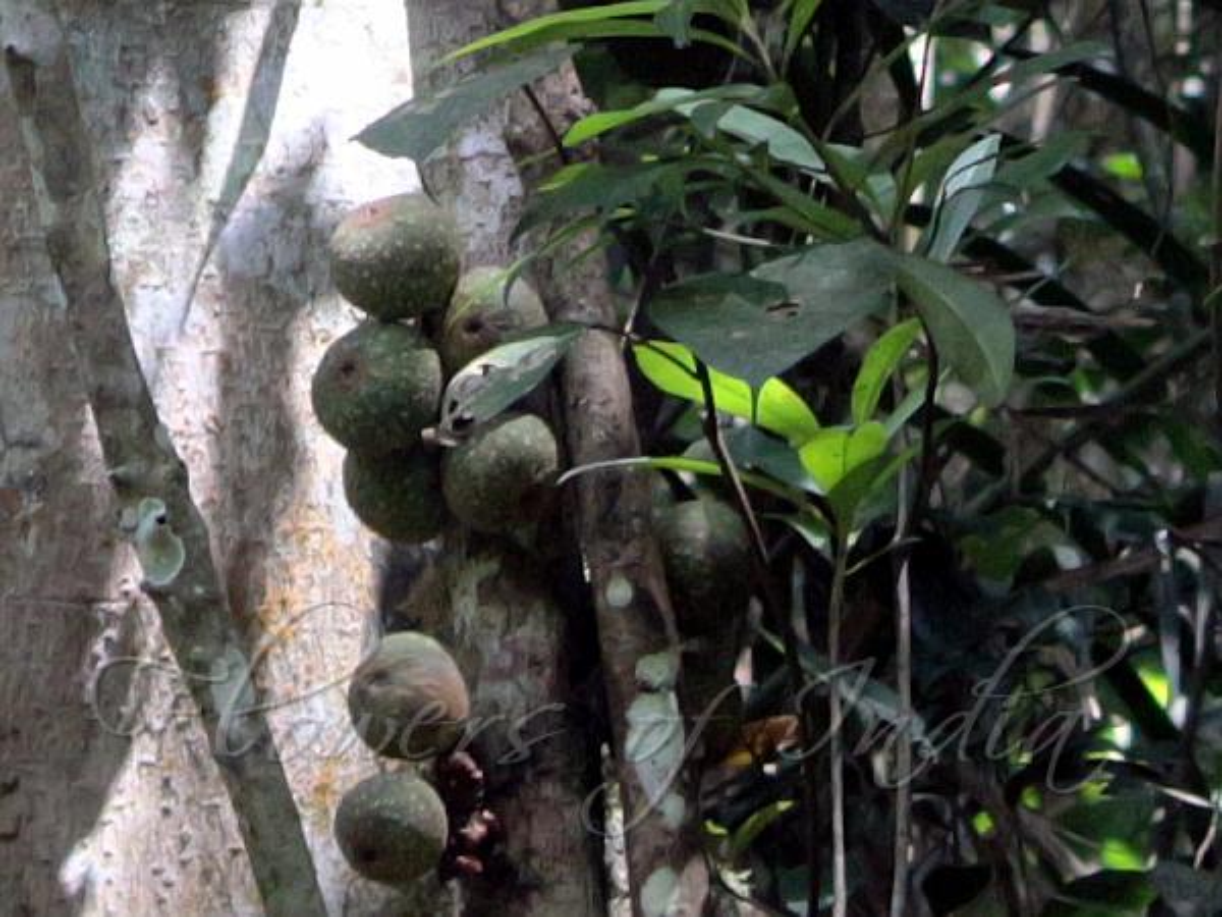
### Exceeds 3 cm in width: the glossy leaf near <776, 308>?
yes

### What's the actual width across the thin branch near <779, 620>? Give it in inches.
0.3 in

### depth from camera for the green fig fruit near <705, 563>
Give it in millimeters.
1895 mm

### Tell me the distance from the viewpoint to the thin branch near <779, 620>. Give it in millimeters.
1832 mm

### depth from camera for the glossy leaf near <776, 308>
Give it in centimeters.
164.7 cm

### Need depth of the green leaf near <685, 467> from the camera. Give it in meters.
1.853 m

